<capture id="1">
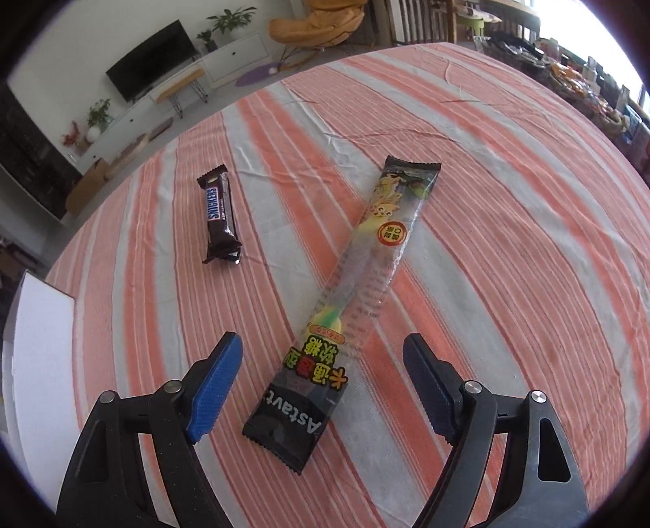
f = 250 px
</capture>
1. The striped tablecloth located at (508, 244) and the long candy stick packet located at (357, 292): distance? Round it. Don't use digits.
eleven centimetres
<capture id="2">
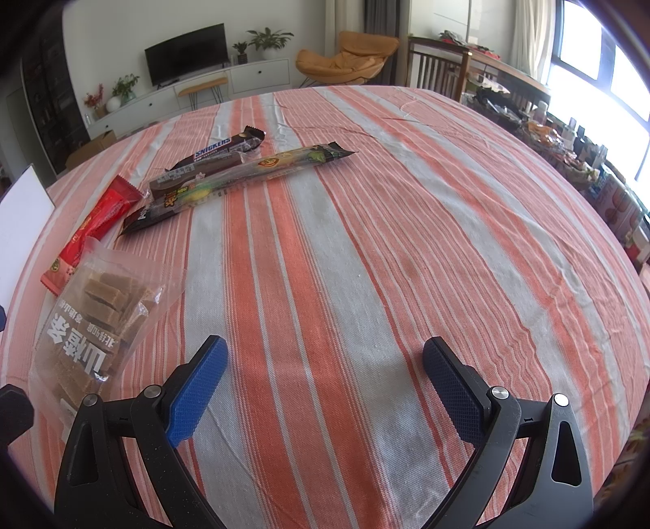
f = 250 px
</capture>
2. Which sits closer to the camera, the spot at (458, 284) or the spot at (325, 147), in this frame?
the spot at (458, 284)
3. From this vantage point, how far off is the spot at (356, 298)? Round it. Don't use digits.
thirteen centimetres
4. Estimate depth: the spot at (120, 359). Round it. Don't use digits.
eleven centimetres
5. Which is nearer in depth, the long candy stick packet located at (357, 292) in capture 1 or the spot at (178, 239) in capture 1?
the long candy stick packet located at (357, 292) in capture 1
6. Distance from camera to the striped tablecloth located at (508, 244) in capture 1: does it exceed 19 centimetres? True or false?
false
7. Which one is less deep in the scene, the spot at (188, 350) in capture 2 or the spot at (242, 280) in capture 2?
the spot at (188, 350) in capture 2
